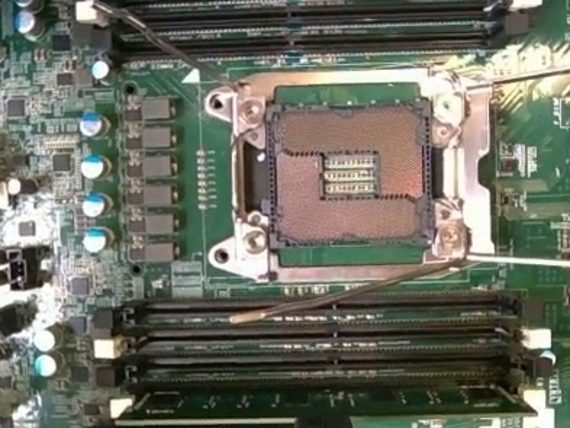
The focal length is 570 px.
<question>Ignore everything else; how wide is the bare CPU socket?
(a) 4.7 inches
(b) 3.2 inches
(c) 1.6 inches
(d) 2.2 inches</question>
<answer>d</answer>
<question>how far apart the ram seen at column 328, row 402 and the bare CPU socket seen at column 348, row 171
(a) 3.2 inches
(b) 2.0 inches</question>
<answer>a</answer>
<question>How far is the bare CPU socket from where the picture was taken?
(a) 5.7 inches
(b) 11.8 inches
(c) 8.2 inches
(d) 4.0 inches</question>
<answer>c</answer>
